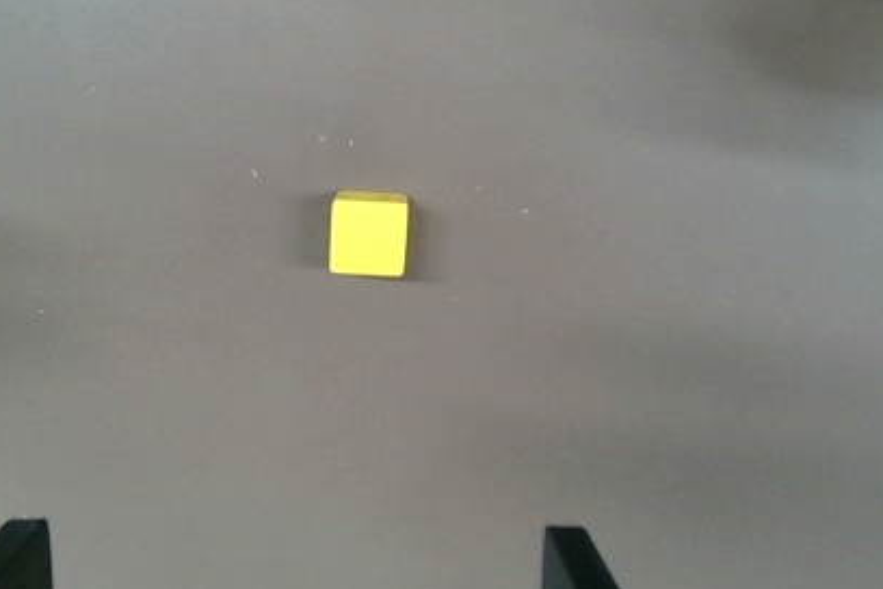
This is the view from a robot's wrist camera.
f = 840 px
<question>Distance from the jaw tips to the yellow block at (368, 232) along the approach axis? Answer in a sentence.</question>
<answer>In the pointing direction, the distance still to close between the jaws and the yellow block at (368, 232) is 39.0 cm.</answer>
<question>Looking at the wrist feed, should the fingers be moved up or down to point at the yellow block at (368, 232)? Answer in a sentence.</question>
<answer>In the wrist camera frame, the gripper points at the yellow block at (368, 232) by going up.</answer>
<question>State the lateral offset of the yellow block at (368, 232) with respect to the gripper tips. Answer in a sentence.</question>
<answer>The side offset from the fingertips to the yellow block at (368, 232) works out to 2.0 cm right.</answer>
